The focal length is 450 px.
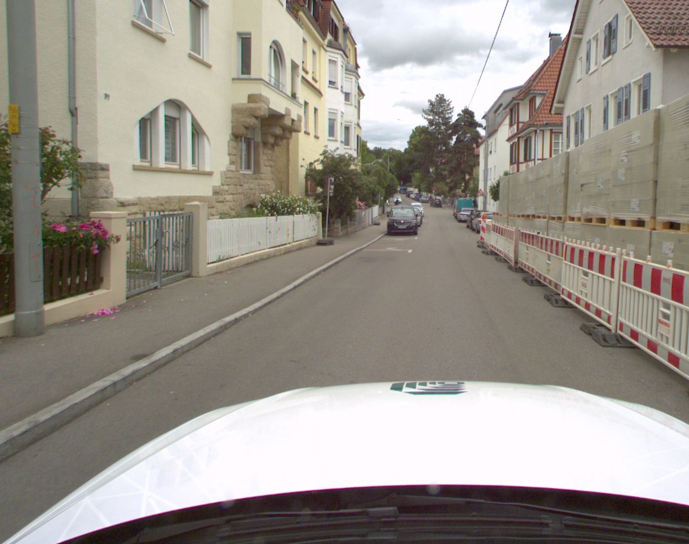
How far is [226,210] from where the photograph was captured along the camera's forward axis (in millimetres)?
15286

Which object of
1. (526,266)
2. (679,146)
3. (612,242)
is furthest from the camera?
(526,266)

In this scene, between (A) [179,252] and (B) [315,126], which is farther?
(B) [315,126]

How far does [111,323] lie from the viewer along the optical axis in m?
6.31

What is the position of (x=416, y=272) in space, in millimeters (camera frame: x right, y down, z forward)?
(1805, 13, 11003)

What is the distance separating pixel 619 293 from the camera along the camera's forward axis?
4.98 meters

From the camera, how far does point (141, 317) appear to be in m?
6.62

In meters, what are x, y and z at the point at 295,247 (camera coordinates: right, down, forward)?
(-1.54, -0.88, 16.04)

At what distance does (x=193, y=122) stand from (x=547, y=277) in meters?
10.4

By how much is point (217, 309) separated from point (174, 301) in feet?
3.10

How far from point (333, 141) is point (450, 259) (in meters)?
16.9

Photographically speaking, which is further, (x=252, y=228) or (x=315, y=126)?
(x=315, y=126)

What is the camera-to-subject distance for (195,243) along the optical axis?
9.47m

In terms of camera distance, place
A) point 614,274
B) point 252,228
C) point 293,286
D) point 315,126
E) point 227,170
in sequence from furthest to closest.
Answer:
1. point 315,126
2. point 227,170
3. point 252,228
4. point 293,286
5. point 614,274

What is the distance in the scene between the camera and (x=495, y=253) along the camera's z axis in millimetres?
15377

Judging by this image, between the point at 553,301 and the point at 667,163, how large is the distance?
3.34m

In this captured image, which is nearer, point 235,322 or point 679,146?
point 679,146

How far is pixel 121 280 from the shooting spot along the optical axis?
7.46 metres

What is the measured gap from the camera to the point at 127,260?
7598 millimetres

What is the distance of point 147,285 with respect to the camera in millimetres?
8365

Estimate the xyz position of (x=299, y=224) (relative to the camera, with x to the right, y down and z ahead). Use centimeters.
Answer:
(-152, -174, 1674)

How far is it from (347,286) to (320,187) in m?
14.6

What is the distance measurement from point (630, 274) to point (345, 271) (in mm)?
7586
